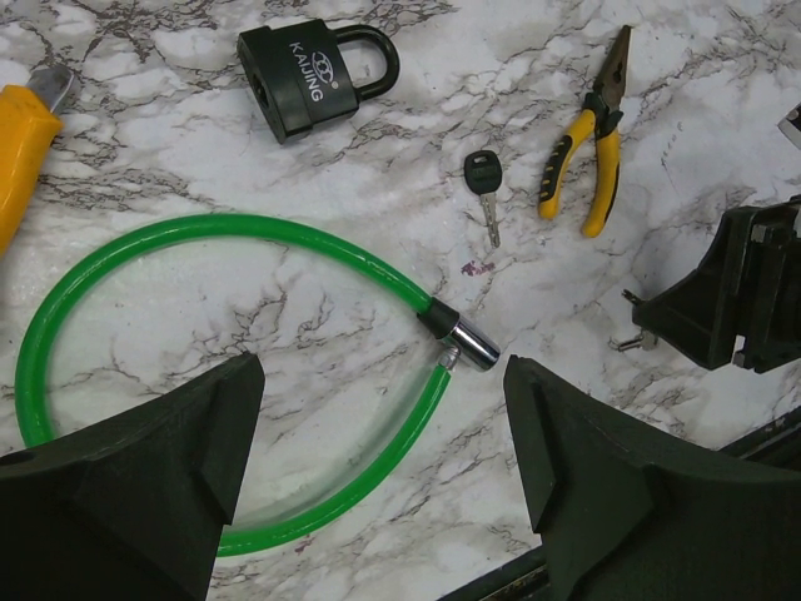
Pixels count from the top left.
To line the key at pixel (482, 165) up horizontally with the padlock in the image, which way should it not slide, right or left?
Right.
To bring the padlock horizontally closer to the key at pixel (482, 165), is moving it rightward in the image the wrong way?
No.
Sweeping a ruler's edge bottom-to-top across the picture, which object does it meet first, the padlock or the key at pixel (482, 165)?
The key.
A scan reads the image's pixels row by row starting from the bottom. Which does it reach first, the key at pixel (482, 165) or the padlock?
The key.
